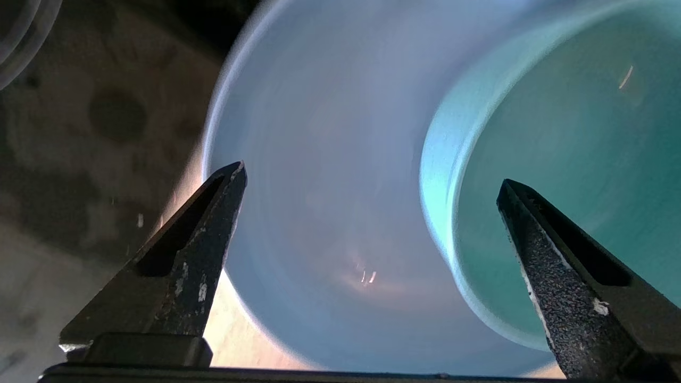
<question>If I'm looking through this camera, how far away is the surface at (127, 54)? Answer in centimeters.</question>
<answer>The surface at (127, 54) sits 15.7 centimeters from the camera.</answer>
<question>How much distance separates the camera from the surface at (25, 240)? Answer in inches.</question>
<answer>Measured from the camera, the surface at (25, 240) is 6.6 inches away.</answer>
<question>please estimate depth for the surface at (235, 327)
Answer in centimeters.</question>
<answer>The camera is separated from the surface at (235, 327) by 19.9 centimeters.</answer>
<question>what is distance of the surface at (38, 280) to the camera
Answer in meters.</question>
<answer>The z-distance from the camera to the surface at (38, 280) is 0.174 meters.</answer>
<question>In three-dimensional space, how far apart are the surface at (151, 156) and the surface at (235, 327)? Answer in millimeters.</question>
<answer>From the surface at (151, 156) to the surface at (235, 327) it is 106 millimeters.</answer>
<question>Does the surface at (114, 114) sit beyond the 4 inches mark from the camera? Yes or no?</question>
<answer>Yes</answer>
